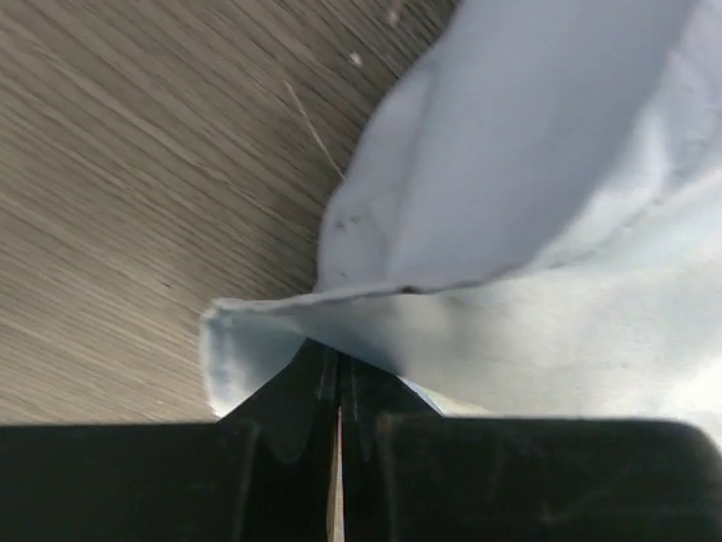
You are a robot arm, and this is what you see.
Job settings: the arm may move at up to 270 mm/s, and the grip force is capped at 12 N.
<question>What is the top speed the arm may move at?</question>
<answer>The arm may move at up to 270 mm/s.</answer>
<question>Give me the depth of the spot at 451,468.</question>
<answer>33 mm</answer>
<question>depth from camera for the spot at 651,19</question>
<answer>152 mm</answer>
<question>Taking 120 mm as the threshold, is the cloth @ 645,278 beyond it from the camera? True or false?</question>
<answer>True</answer>
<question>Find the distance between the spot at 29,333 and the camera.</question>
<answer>154 mm</answer>
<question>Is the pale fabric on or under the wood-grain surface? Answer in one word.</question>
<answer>On</answer>
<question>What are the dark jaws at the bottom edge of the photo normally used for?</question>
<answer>Gripping and holding things</answer>
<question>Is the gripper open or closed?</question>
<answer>Nearly closed</answer>
